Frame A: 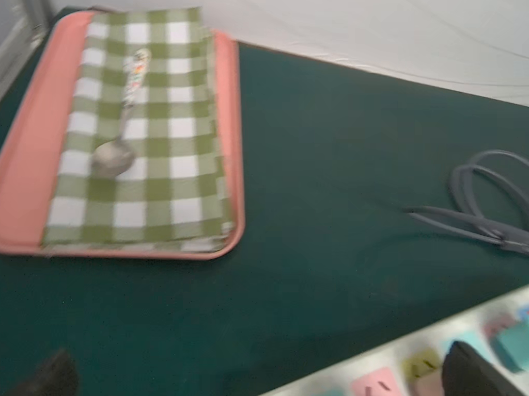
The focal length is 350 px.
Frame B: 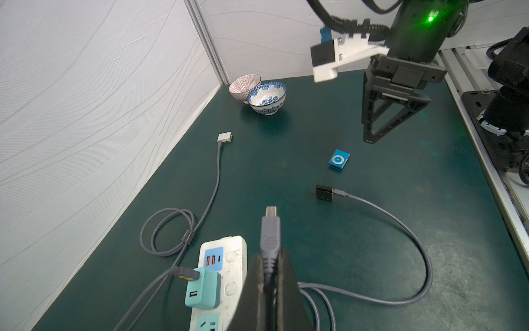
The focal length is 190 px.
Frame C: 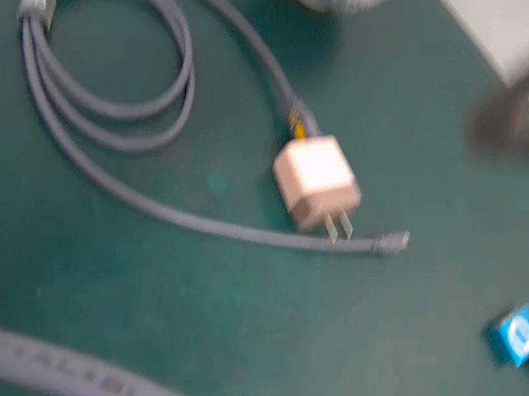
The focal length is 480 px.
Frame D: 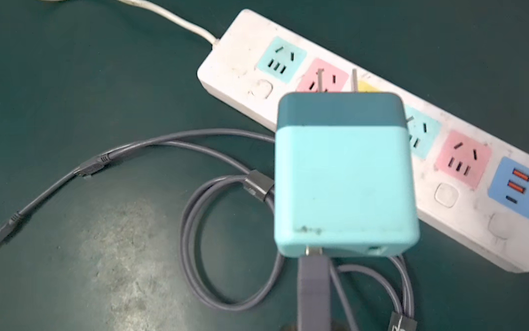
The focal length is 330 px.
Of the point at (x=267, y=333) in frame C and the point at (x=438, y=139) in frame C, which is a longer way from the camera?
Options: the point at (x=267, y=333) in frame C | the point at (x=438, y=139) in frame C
the point at (x=438, y=139) in frame C

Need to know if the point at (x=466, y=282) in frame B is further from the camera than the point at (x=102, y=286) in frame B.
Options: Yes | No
No

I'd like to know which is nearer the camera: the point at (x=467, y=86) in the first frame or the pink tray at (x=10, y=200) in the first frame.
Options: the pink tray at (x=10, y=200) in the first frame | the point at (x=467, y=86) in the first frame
the pink tray at (x=10, y=200) in the first frame

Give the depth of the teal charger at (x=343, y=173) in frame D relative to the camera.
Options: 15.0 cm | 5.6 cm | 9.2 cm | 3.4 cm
9.2 cm

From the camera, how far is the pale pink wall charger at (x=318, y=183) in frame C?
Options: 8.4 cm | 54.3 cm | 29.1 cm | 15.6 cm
29.1 cm

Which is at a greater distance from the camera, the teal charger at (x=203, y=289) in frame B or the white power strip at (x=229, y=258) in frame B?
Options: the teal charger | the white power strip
the white power strip

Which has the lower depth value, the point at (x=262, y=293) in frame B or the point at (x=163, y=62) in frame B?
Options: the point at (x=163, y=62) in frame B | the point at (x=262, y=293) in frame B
the point at (x=262, y=293) in frame B

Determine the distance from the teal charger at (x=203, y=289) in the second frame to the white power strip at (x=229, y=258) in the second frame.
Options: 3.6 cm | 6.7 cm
6.7 cm

